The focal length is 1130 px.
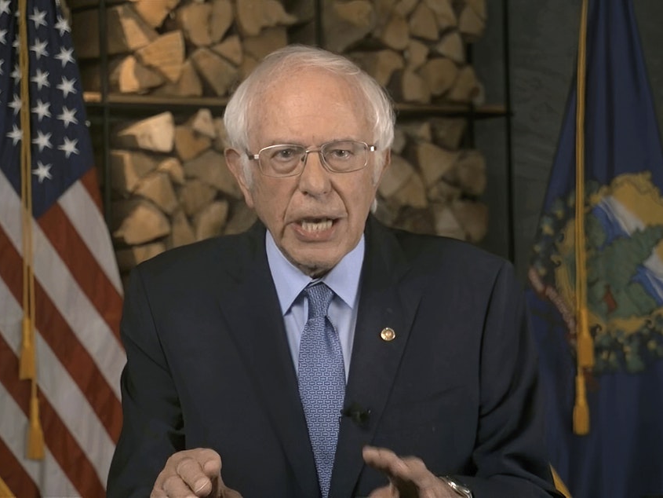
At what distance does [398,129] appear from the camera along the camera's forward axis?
12.3 feet

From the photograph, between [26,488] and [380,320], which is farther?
[26,488]

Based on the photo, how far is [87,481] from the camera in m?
2.97

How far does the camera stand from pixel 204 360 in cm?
181

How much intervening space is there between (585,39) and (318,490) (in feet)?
6.02

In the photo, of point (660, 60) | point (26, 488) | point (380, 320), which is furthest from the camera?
point (660, 60)

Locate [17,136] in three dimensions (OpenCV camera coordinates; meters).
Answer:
(-0.80, -0.29, 2.88)

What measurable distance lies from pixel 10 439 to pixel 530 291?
4.88 ft

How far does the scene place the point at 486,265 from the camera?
74.2 inches

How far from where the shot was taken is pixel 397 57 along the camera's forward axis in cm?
368

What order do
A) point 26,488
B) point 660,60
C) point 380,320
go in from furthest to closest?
point 660,60
point 26,488
point 380,320

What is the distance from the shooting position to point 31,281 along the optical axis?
9.35 ft

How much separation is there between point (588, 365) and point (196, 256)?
5.00ft

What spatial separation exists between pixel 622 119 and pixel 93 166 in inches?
57.0

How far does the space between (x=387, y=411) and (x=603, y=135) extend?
167cm

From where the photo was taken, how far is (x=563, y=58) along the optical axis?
150 inches

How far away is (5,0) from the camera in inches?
113

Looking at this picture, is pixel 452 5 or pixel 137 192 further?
pixel 452 5

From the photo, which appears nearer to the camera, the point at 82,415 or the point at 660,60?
the point at 82,415

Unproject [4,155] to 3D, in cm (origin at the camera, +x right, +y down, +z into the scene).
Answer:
(-83, -24, 287)

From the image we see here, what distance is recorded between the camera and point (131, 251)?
127 inches

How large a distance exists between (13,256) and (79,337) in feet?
0.89

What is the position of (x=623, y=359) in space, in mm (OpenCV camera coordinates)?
(821, 310, 3190)
